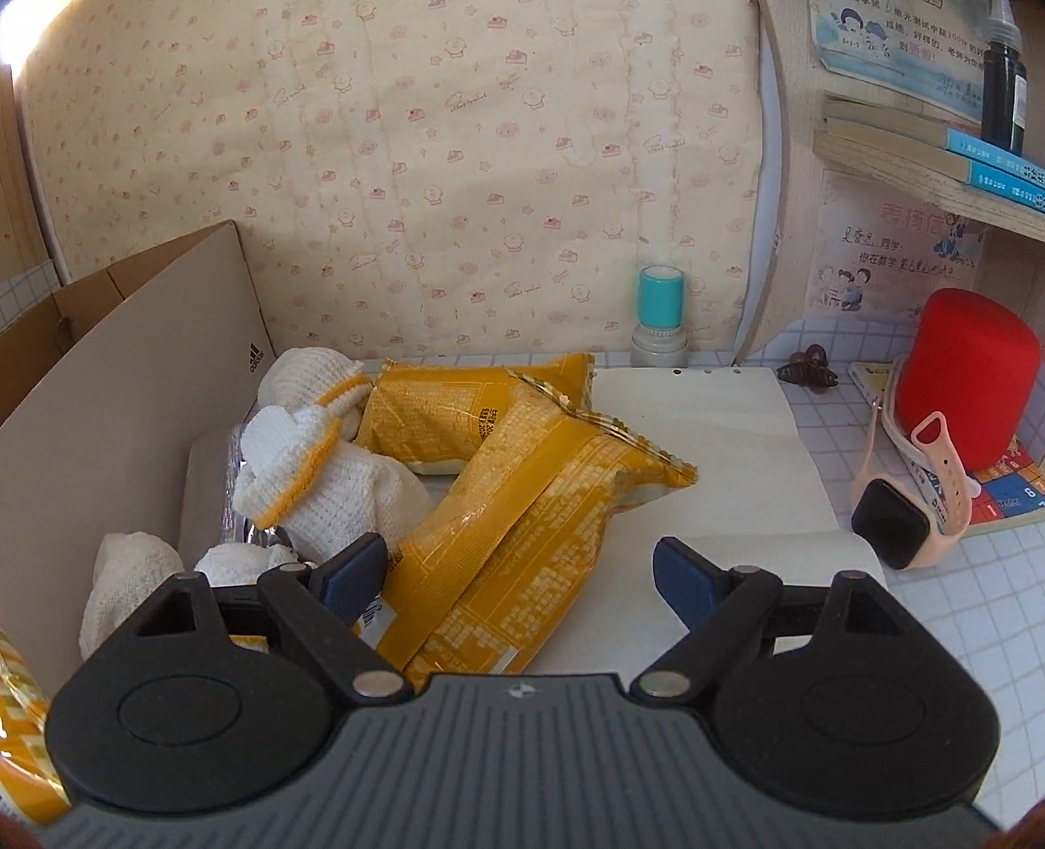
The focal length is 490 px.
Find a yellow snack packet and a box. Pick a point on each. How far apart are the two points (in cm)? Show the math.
Yellow snack packet: pixel (484, 578), depth ≈ 13.7 cm
Box: pixel (154, 352), depth ≈ 19.2 cm
Difference across the image ≈ 19.3 cm
Depth difference = 19.2 − 13.7 = 5.5 cm
Distance = √(difference across the image² + depth difference²) = √(19.3² + 5.5²) = 20.1 cm
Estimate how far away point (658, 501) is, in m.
0.210
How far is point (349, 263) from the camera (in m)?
0.291
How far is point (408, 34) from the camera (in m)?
0.194
